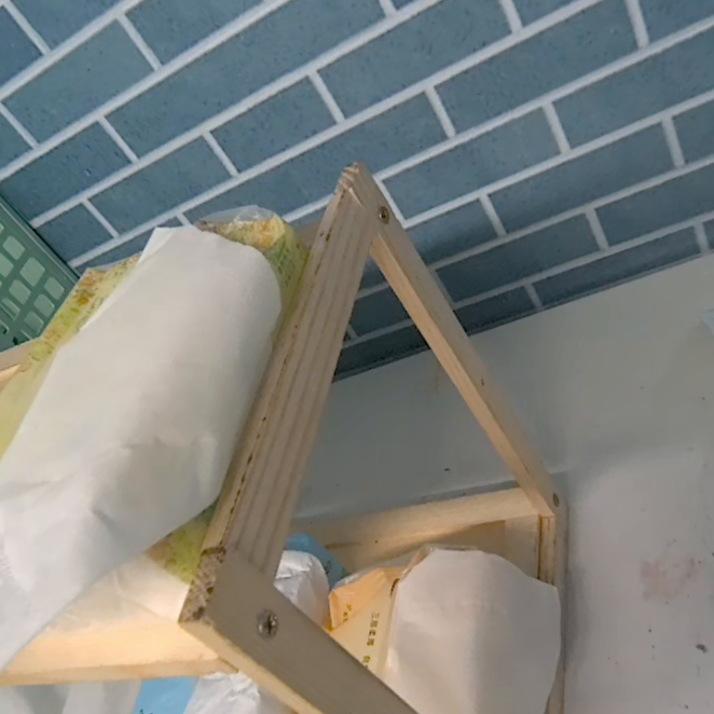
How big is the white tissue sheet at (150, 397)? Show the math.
Physical span ≈ 13.0 cm
Edges: (2, 669), (235, 242)
Span in pixels = √((235 − 2)² + (669 − 242)²) = 486 px
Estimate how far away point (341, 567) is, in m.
0.451
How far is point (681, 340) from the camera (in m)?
0.460
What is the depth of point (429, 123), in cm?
48.7
